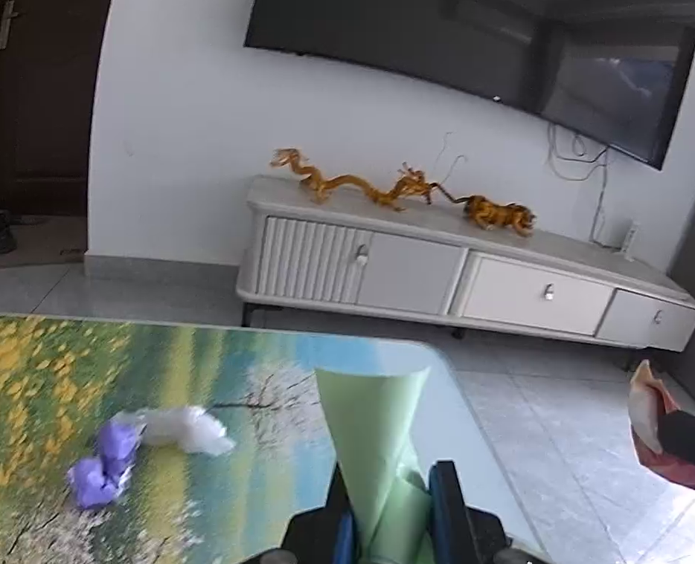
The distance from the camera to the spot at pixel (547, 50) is 50.6 in.
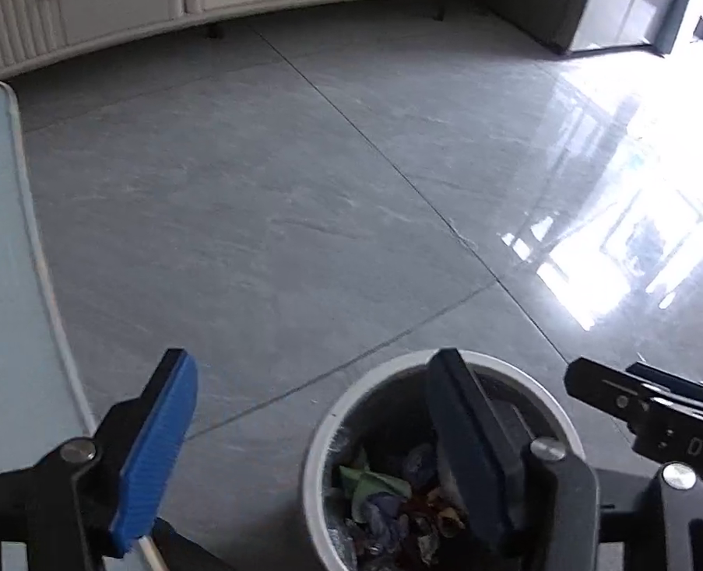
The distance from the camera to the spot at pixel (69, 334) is 25.0 in.
